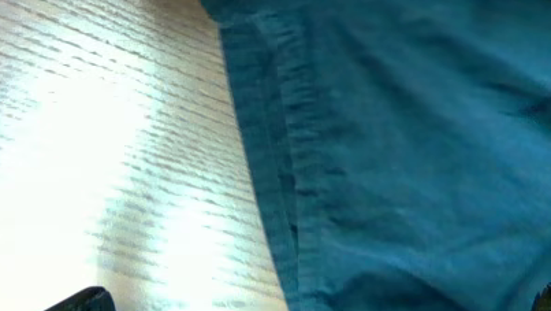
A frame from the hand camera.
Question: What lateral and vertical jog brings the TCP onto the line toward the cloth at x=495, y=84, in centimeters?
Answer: 8.1 cm right; 0.9 cm up

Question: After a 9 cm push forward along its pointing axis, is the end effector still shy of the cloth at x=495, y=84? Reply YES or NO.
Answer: YES

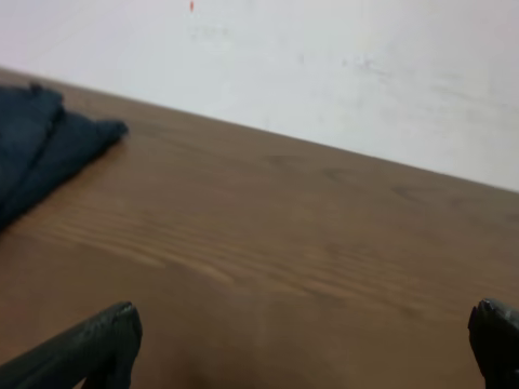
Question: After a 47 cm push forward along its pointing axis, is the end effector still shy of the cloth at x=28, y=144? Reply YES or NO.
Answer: NO

